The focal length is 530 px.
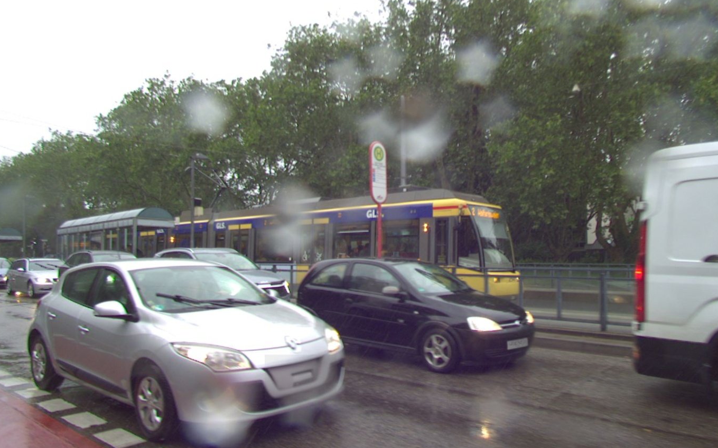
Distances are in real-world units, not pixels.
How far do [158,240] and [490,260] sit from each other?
54.1ft

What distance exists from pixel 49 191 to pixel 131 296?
86.1 m

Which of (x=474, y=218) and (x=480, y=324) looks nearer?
(x=480, y=324)

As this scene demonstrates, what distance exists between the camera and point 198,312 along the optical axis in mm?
5497

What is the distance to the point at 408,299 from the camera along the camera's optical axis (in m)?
6.84

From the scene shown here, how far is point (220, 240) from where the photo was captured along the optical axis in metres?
21.2

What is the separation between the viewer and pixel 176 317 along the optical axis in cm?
572

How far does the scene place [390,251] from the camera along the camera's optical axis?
57.5 feet

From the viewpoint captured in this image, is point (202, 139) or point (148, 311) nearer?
point (148, 311)

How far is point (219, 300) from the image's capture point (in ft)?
18.7

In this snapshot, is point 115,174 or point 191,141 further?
point 115,174

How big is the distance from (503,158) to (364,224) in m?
16.7

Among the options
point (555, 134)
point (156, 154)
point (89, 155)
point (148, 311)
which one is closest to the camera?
point (148, 311)

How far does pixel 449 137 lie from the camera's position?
4452 cm

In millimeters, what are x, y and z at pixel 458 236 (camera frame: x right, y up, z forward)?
(3075, -385, 16091)

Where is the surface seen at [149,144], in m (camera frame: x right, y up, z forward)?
(-19.70, 7.25, 50.68)

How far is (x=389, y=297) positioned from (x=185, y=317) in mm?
2526

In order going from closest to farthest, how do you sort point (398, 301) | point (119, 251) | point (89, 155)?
point (398, 301) → point (119, 251) → point (89, 155)

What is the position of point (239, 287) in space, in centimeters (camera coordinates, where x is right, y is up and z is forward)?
(-130, -68, 581)

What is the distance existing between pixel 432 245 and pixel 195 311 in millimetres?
9414

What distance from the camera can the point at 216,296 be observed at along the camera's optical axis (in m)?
6.22

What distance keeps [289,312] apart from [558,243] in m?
51.4

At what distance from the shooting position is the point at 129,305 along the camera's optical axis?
209 inches
